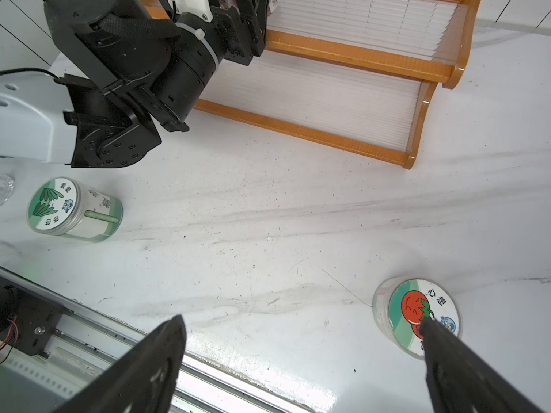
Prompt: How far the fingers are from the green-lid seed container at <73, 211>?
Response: about 42.8 centimetres

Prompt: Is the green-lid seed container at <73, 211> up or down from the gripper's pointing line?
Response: down

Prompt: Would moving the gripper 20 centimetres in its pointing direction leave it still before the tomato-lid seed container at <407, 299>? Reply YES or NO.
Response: NO

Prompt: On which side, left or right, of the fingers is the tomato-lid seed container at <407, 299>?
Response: right

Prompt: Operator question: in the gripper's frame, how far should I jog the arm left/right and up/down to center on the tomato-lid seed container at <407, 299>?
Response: 12.1 centimetres right, 14.1 centimetres down

